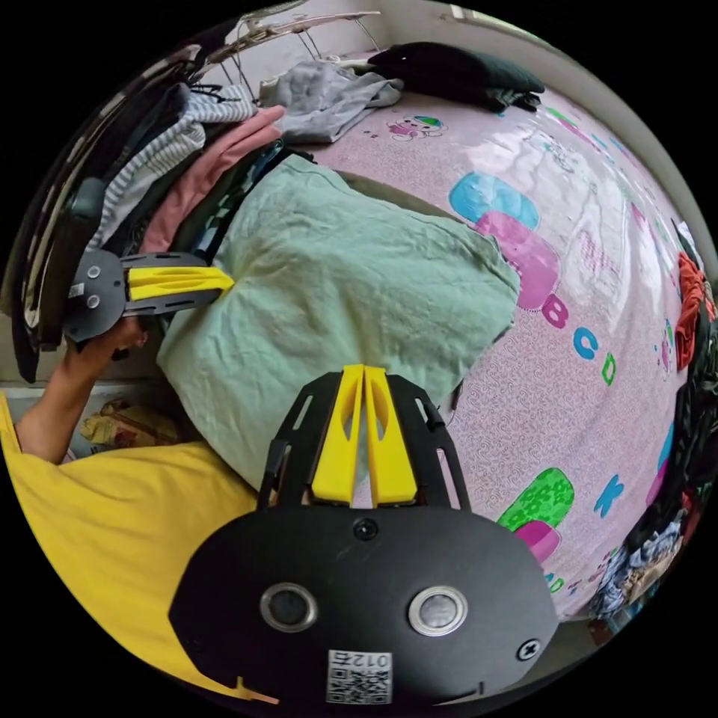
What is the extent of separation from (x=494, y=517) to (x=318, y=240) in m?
0.441

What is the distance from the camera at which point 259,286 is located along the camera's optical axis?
0.227m

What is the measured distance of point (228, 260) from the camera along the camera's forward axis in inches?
10.19

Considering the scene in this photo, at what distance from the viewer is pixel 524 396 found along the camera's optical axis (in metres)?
0.243

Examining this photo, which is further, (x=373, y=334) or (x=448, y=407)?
(x=448, y=407)

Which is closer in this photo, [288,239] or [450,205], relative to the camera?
[288,239]

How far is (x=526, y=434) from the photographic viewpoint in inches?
9.18

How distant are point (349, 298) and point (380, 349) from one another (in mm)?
60

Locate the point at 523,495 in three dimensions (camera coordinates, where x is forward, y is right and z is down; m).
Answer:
(0.222, 0.250, 0.194)

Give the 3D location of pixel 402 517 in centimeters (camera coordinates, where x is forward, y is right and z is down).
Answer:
(4.6, 1.2, 4.0)

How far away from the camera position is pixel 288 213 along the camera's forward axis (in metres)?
0.227

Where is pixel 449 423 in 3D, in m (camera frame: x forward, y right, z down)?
(0.269, 0.128, 0.079)

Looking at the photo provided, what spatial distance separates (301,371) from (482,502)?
0.306 metres

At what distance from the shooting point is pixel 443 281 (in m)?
0.205

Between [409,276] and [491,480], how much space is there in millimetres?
290

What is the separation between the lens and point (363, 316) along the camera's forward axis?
0.205m

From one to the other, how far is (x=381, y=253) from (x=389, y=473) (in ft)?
0.692

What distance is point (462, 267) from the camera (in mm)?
208

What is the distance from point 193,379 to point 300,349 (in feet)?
0.576

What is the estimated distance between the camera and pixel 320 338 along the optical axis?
0.211 meters
